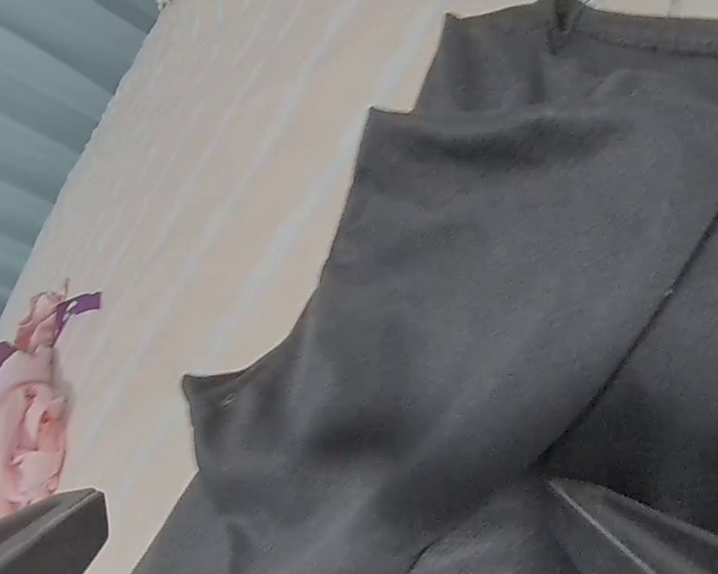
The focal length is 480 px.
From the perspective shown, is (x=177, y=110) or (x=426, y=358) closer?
(x=426, y=358)

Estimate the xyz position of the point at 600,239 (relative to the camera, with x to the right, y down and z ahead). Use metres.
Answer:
(0.053, -0.010, 0.099)

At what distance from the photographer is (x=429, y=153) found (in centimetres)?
13.8

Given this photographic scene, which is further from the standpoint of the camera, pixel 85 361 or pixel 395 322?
pixel 85 361

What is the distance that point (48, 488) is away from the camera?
1.070ft

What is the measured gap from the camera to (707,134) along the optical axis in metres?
0.086

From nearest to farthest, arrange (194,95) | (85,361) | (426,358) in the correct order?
(426,358) → (85,361) → (194,95)

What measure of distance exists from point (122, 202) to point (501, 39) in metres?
0.444

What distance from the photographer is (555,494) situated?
0.301 feet

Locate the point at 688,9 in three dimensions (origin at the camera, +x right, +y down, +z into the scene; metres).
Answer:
(0.097, -0.077, 0.110)

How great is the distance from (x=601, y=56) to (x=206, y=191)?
0.816 feet

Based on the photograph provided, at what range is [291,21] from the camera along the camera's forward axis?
312mm

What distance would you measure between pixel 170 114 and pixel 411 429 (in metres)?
0.453

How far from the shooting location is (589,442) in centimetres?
9.2

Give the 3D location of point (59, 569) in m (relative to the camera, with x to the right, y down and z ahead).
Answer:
(-0.053, 0.053, 0.070)

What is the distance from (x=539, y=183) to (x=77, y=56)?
1519 millimetres

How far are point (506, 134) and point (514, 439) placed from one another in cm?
7.6

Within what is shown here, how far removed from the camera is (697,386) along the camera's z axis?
79mm

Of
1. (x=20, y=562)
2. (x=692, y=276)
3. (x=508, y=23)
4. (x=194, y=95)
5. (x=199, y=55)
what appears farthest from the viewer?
(x=199, y=55)

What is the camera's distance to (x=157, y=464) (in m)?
0.224

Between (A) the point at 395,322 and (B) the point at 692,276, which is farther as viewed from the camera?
(A) the point at 395,322

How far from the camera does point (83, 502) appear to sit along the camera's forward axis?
0.080m

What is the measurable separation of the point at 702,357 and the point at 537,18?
0.118 metres
